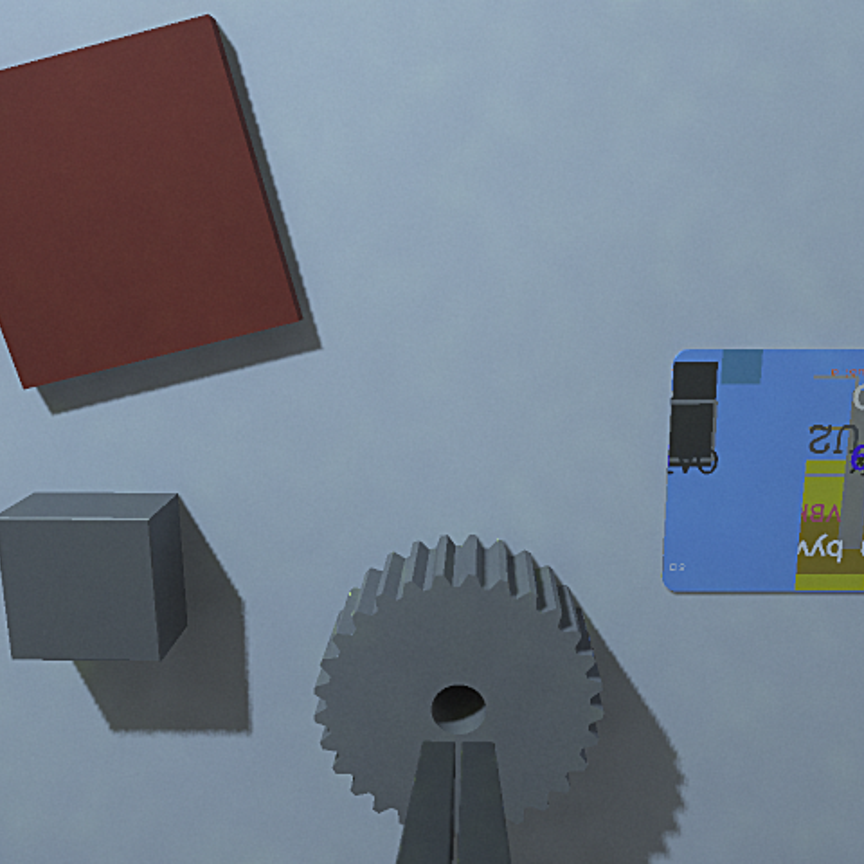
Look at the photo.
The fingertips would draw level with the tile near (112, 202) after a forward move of 2.4 inches.
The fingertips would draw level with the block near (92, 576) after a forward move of 1.8 inches.
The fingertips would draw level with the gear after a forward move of 1.6 inches.
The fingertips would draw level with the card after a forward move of 2.5 inches.
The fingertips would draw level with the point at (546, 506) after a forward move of 2.5 inches.
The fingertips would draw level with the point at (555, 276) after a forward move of 2.6 inches.
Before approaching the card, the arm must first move 3.4 inches to the right and 1.2 inches up.
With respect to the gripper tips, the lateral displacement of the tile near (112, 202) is 2.7 inches to the left.
